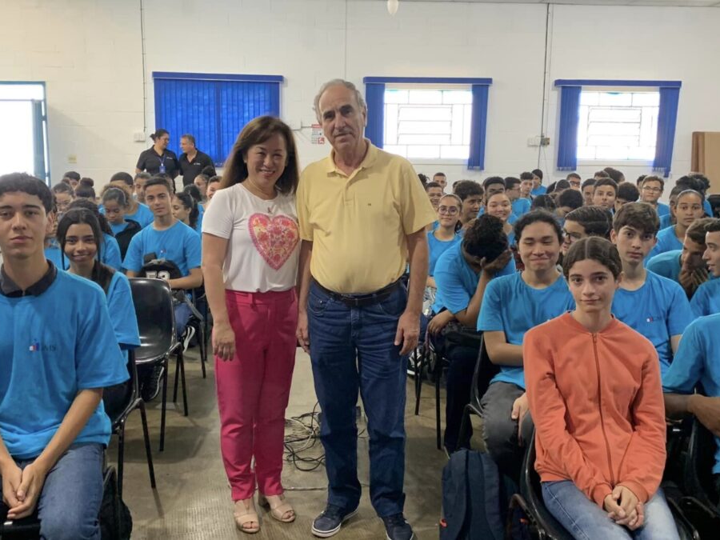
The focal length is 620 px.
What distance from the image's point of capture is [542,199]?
4.91 m

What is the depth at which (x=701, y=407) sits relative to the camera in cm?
177

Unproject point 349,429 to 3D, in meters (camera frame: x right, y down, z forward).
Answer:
(-0.04, 0.57, 2.21)

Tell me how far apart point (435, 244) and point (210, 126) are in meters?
5.80

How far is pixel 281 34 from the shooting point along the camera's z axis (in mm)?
8659

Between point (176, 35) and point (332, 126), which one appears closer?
point (332, 126)

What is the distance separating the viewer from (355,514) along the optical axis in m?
2.36

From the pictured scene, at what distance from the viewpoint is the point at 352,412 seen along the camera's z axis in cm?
221

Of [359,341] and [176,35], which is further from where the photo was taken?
[176,35]

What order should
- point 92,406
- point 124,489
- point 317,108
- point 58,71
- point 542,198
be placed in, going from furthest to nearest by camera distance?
point 58,71, point 542,198, point 124,489, point 317,108, point 92,406

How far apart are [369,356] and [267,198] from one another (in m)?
0.65

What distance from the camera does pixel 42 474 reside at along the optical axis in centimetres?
158

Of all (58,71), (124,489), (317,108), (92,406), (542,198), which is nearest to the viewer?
(92,406)

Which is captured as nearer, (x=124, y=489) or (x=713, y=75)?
(x=124, y=489)

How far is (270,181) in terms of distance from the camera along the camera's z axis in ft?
7.07

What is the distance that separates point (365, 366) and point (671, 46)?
9.21 metres

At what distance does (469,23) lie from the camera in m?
8.94

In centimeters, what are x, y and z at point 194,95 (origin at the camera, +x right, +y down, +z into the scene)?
(-233, -245, 862)

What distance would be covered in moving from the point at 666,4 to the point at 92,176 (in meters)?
8.62

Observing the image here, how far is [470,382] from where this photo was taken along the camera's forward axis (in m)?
2.72

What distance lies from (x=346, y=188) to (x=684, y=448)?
137 centimetres

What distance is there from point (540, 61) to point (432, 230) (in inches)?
238

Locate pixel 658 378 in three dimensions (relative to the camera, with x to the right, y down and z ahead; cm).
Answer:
(83, 30, 175)
